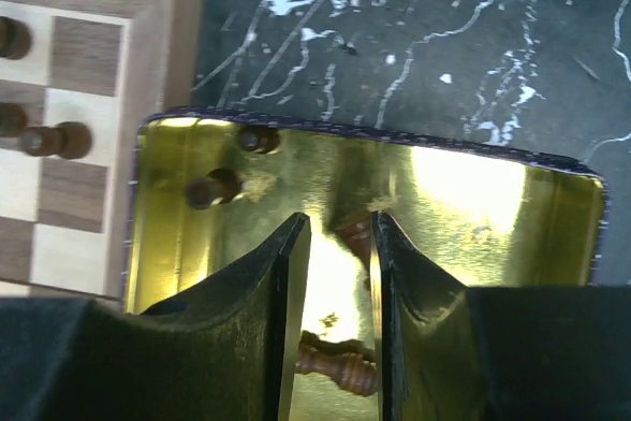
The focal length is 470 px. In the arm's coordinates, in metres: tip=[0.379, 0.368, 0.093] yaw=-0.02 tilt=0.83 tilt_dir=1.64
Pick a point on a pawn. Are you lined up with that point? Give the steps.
Pawn: at (64, 141)
Going straight down, the gripper lands at: (355, 200)
Error right in the picture ~ -0.114 m
Error up in the picture ~ 0.027 m
Picture right, in the arm's axes = (cos(yaw), sin(yaw)) = (cos(-0.02), sin(-0.02)) = (1.000, -0.020)
Picture up, in the arm's axes = (-sin(yaw), cos(yaw)) = (0.020, 1.000)
Move = error right * picture right + error up * picture up = -0.114 * (1.000, -0.020) + 0.027 * (0.020, 1.000) = (-0.113, 0.029) m
Target = tip + move = (0.379, 0.368) + (-0.113, 0.029) = (0.266, 0.397) m
Distance to move = sqrt((-0.113)**2 + 0.029**2) = 0.117 m
Lined up (within 0.02 m)? 0.117 >= 0.02, so no
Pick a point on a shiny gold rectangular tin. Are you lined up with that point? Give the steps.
Shiny gold rectangular tin: at (501, 217)
Going straight down, the gripper lands at: (355, 200)
Error right in the picture ~ 0.066 m
Error up in the picture ~ -0.009 m
Picture right, in the arm's axes = (cos(yaw), sin(yaw)) = (cos(-0.02), sin(-0.02)) = (1.000, -0.020)
Picture up, in the arm's axes = (-sin(yaw), cos(yaw)) = (0.020, 1.000)
Move = error right * picture right + error up * picture up = 0.066 * (1.000, -0.020) + (-0.009) * (0.020, 1.000) = (0.066, -0.010) m
Target = tip + move = (0.379, 0.368) + (0.066, -0.010) = (0.445, 0.358) m
Distance to move = sqrt(0.066**2 + (-0.010)**2) = 0.067 m
Lined up (within 0.02 m)? 0.067 >= 0.02, so no
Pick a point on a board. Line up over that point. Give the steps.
Board: at (17, 216)
Going straight down, the gripper lands at: (355, 200)
Error right in the picture ~ -0.148 m
Error up in the picture ~ -0.006 m
Picture right, in the arm's axes = (cos(yaw), sin(yaw)) = (cos(-0.02), sin(-0.02)) = (1.000, -0.020)
Picture up, in the arm's axes = (-sin(yaw), cos(yaw)) = (0.020, 1.000)
Move = error right * picture right + error up * picture up = -0.148 * (1.000, -0.020) + (-0.006) * (0.020, 1.000) = (-0.148, -0.003) m
Target = tip + move = (0.379, 0.368) + (-0.148, -0.003) = (0.231, 0.365) m
Distance to move = sqrt((-0.148)**2 + (-0.003)**2) = 0.148 m
Lined up before moving (within 0.02 m)? 0.148 >= 0.02, so no
